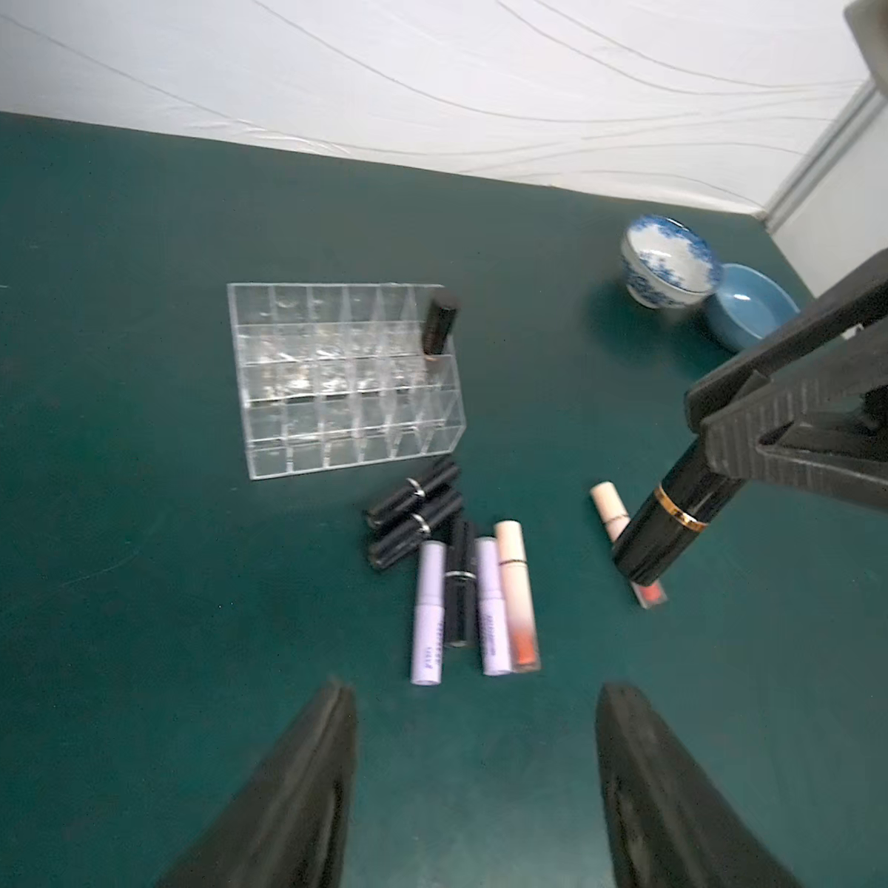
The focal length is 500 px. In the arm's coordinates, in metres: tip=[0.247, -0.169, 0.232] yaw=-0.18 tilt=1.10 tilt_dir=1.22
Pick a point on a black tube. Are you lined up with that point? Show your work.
Black tube: at (695, 491)
Where the gripper would land if lowered vertically: (354, 765)
Offset right in the image: about 0.073 m
Offset up in the image: about 0.060 m
Image right, in the arm's axes = (cos(yaw), sin(yaw)) = (cos(-0.18), sin(-0.18)) = (0.984, -0.179)
Image up, in the arm's axes = (-sin(yaw), cos(yaw)) = (0.179, 0.984)
Move = offset right * image right + offset up * image up = 0.073 * (0.984, -0.179) + 0.060 * (0.179, 0.984) = (0.083, 0.046) m
New position = tip + move = (0.247, -0.169) + (0.083, 0.046) = (0.330, -0.123) m
Length of the move = sqrt(0.083^2 + 0.046^2) = 0.095 m
Lined up (within 0.02 m)? 0.095 >= 0.02, so no
